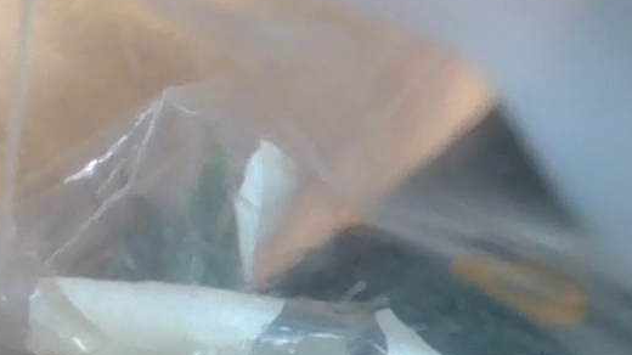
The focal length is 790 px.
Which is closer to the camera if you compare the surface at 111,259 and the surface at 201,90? the surface at 111,259
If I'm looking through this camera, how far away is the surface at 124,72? around 6.1 inches
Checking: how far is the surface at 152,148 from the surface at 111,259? around 0.9 inches
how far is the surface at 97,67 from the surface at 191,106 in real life around 0.8 inches
